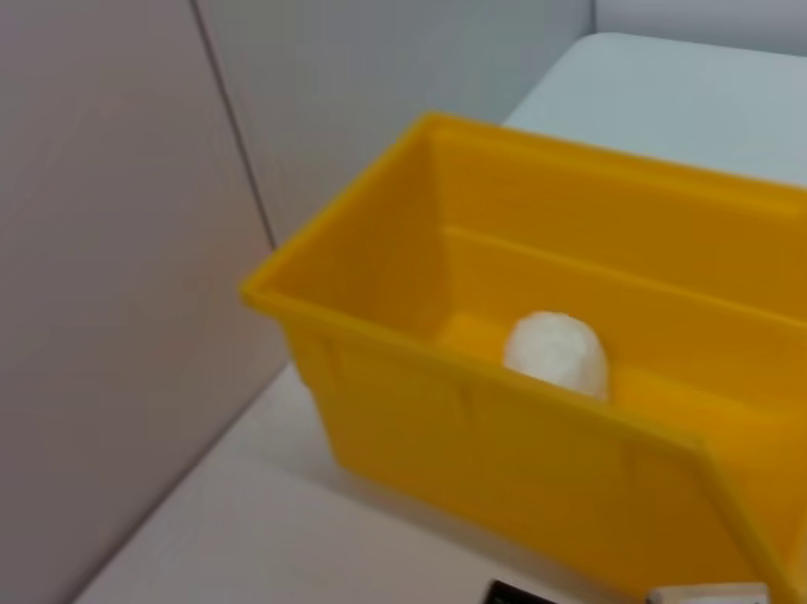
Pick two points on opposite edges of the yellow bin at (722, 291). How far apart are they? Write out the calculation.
Real size ≈ 16.9 cm
Edges: (519, 541), (599, 151)
Apparent size = √((599 - 519)² + (541 - 151)²) = 398 px
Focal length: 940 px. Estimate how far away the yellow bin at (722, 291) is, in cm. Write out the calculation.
Distance from the camera = focal length × real size / apparent size = 940 × 16.9 / 398 = 39.9 cm
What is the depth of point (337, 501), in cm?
42.6
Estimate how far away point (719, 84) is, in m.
0.673
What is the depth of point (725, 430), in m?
0.433
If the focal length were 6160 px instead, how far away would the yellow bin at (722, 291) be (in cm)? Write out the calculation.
Distance from the camera = focal length × real size / apparent size = 6160 × 16.9 / 398 = 261.6 cm
